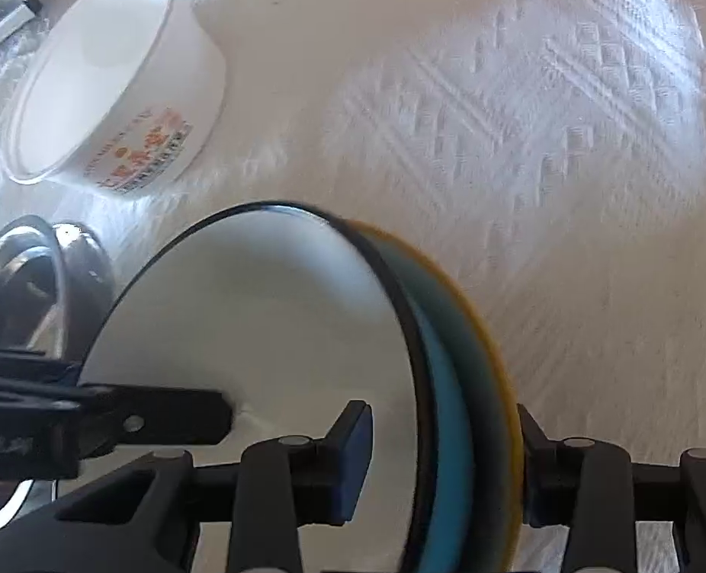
Of the two, point x=52, y=132 and point x=580, y=298, the farther is point x=52, y=132.
When point x=72, y=58 and point x=548, y=366 are compared by camera distance, the farther is point x=72, y=58.
In the comparison between point x=274, y=130 and point x=261, y=555, the closer to the camera is point x=261, y=555.
The distance from the camera to point x=656, y=216 is 178 mm.
